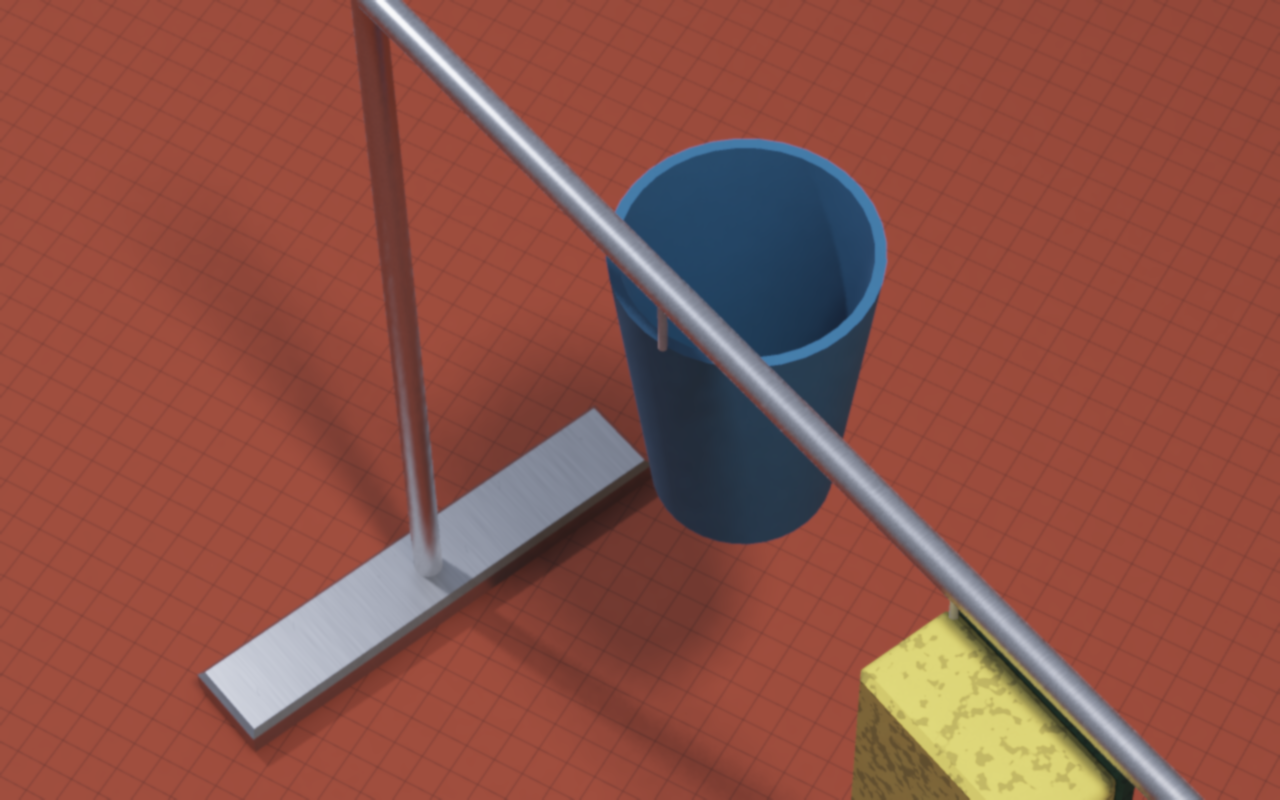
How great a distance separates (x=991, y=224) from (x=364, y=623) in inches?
10.35

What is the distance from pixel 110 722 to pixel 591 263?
0.759 ft

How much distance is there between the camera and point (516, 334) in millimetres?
1369

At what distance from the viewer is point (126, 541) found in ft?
4.351

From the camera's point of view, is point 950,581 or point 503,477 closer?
point 950,581

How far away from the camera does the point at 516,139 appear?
1.033 m

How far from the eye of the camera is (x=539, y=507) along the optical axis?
1.317 m

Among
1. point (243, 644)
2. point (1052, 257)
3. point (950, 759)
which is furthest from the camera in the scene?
point (1052, 257)

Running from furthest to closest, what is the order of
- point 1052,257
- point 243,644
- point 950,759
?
point 1052,257 > point 243,644 > point 950,759

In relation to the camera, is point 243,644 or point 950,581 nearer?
point 950,581

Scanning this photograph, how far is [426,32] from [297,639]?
0.978 ft

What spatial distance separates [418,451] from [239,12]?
26.6cm

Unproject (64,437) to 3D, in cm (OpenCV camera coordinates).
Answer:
(-18.9, 1.2, 134.9)

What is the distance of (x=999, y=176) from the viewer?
140.3 centimetres

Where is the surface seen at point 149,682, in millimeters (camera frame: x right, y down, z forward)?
(-155, 89, 1297)

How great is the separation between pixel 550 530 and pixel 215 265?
162 mm

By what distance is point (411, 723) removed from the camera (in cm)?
128.8

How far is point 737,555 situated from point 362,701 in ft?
0.427

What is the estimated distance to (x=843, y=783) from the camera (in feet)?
4.180

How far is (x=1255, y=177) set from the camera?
1.401 m

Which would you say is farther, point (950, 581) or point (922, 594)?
point (922, 594)

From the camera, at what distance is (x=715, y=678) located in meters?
1.295

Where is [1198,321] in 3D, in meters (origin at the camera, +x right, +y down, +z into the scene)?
(0.187, -0.026, 1.368)
